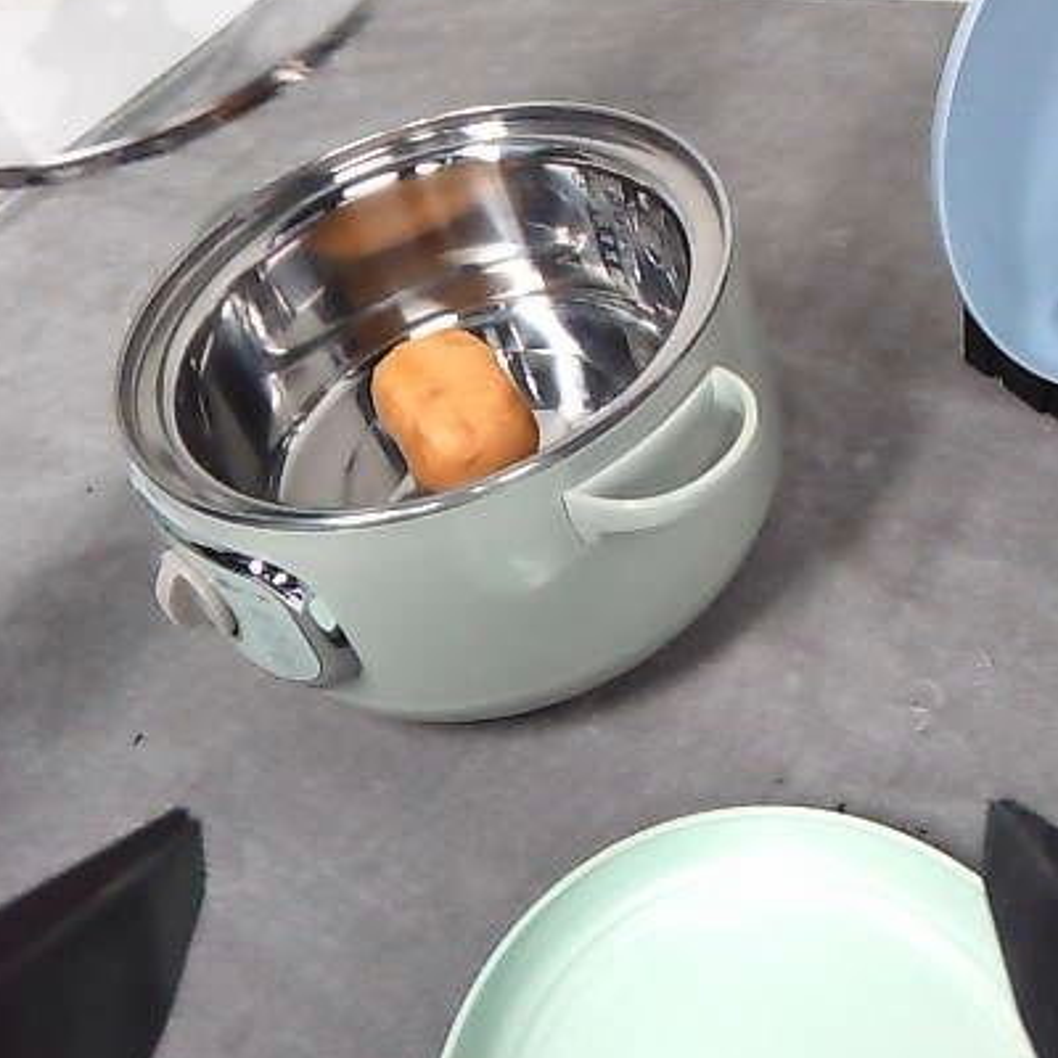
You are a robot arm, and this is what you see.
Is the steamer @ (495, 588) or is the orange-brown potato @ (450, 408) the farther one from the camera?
the orange-brown potato
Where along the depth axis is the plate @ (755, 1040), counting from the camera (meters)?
about 0.37 m
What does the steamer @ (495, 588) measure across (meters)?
about 0.23 m
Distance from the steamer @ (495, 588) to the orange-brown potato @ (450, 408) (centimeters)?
about 9 cm
